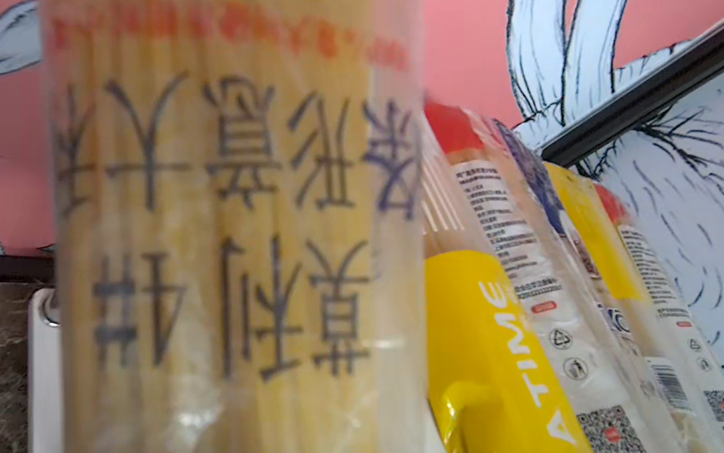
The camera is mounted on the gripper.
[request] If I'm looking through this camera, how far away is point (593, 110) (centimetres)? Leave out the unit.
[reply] 69.8
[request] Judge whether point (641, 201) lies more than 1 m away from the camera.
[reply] No
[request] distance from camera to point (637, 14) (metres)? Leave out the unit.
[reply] 0.573
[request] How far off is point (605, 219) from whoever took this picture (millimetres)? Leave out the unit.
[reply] 505
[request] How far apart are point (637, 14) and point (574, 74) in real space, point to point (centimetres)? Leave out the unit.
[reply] 7.0
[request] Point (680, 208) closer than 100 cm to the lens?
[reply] Yes
